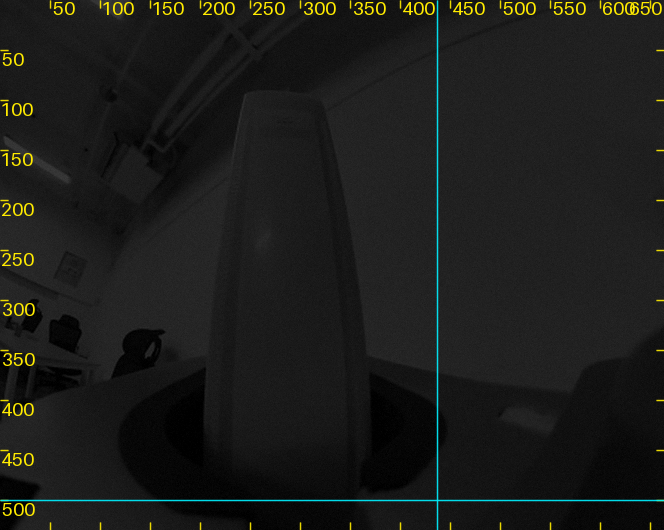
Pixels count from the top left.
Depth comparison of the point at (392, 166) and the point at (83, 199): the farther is the point at (83, 199).
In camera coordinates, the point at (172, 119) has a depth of 1.49 m.
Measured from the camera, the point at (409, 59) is 0.76 m away.
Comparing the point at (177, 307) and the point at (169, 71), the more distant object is the point at (169, 71).
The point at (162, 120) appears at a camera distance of 1.35 m.
